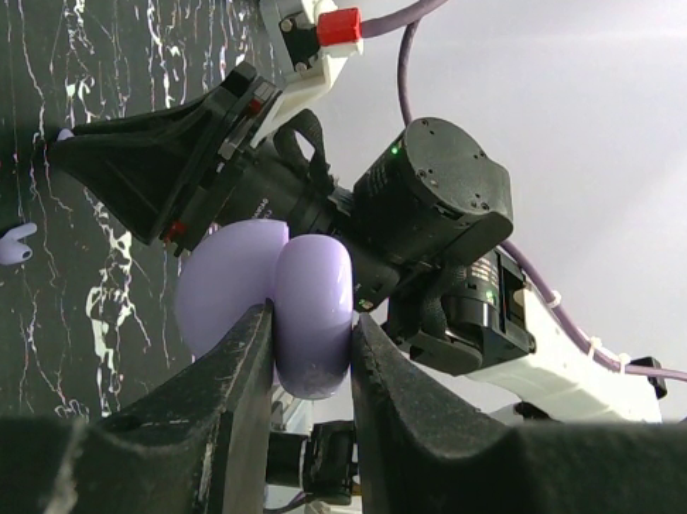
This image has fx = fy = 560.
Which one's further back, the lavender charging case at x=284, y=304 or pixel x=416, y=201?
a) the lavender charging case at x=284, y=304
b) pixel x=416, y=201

b

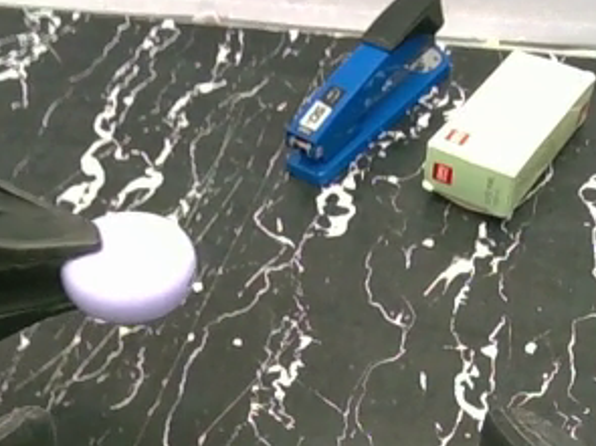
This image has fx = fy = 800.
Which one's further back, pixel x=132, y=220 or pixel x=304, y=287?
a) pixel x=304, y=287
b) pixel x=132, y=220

a

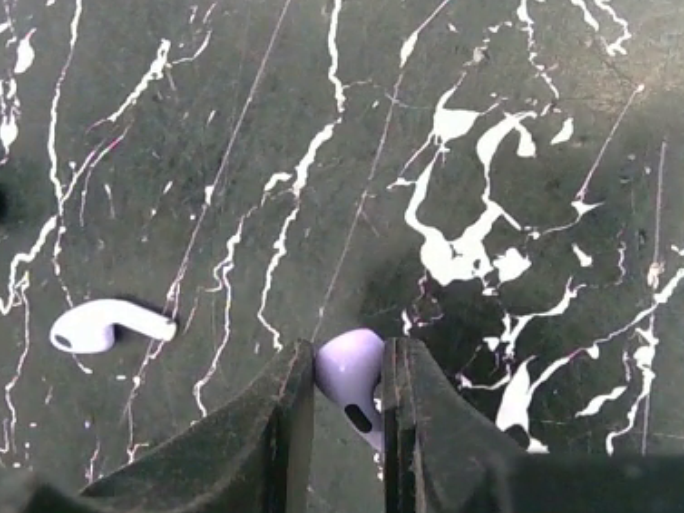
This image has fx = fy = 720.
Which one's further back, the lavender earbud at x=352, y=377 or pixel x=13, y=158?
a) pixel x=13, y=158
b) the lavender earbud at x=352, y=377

a

